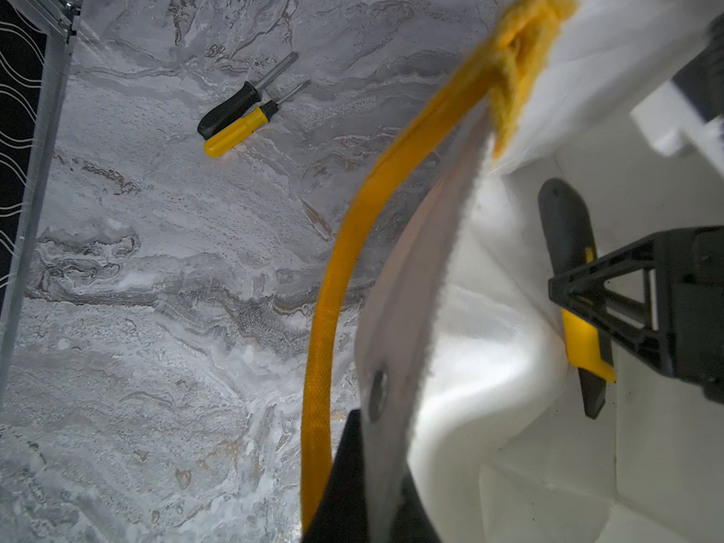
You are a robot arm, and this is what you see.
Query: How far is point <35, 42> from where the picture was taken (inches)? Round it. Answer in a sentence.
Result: It's 15 inches away.
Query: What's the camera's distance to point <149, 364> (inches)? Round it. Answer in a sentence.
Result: The depth is 12 inches.
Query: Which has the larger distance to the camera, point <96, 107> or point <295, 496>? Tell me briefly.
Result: point <96, 107>
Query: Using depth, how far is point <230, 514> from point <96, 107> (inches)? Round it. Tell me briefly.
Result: 17 inches
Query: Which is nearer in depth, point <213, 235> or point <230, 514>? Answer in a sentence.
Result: It's point <230, 514>.
